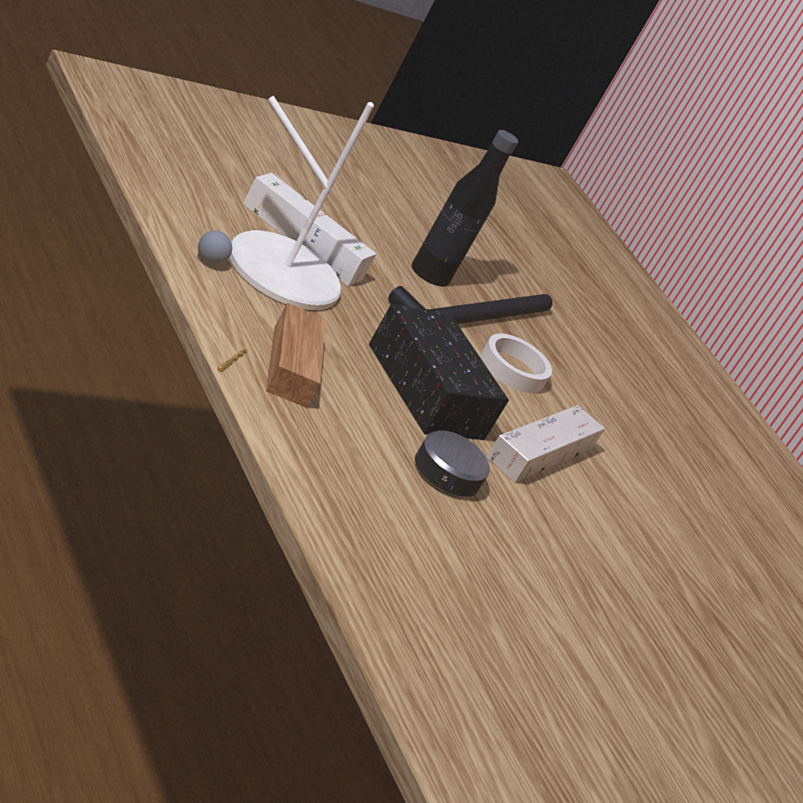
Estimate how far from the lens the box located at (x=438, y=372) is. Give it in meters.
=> 2.14
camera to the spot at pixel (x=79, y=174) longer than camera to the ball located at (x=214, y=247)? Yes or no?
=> Yes.
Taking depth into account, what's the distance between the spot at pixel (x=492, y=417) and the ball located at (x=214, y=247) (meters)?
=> 0.40
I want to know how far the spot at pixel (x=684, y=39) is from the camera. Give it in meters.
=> 2.85
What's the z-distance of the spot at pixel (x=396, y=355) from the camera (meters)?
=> 2.20
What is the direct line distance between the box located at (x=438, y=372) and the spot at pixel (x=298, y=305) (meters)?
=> 0.22
